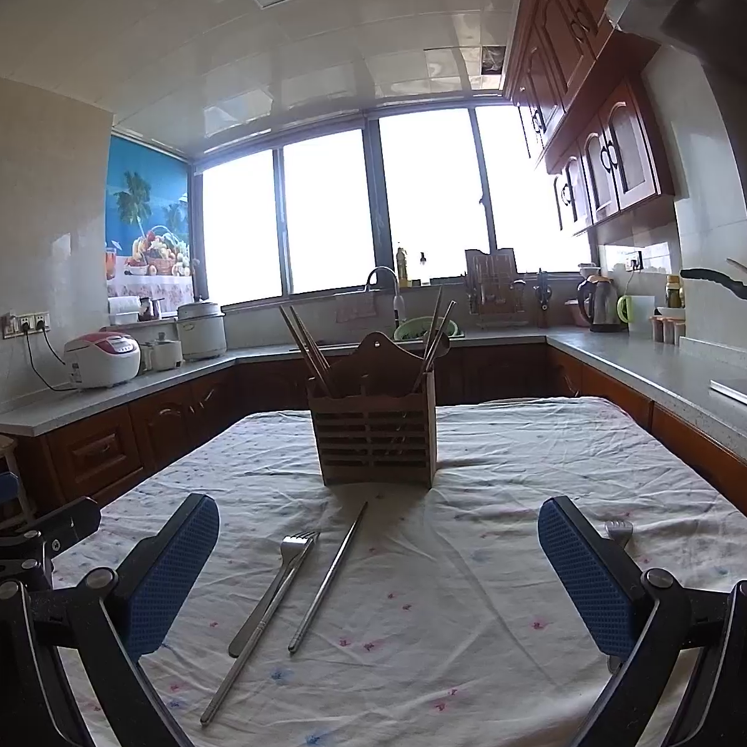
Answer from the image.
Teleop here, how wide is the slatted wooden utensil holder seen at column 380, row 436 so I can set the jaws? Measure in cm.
About 15.1 cm, judging by the image.
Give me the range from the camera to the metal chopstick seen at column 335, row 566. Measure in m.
The camera is 0.310 m from the metal chopstick seen at column 335, row 566.
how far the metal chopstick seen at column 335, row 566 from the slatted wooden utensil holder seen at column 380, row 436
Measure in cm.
That's roughly 17.9 cm.
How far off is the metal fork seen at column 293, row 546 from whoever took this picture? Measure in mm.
It's roughly 331 mm from the lens.
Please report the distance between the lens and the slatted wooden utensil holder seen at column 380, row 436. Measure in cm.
About 45.4 cm from the camera.
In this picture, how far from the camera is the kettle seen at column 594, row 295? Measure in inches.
Around 56.8 in.
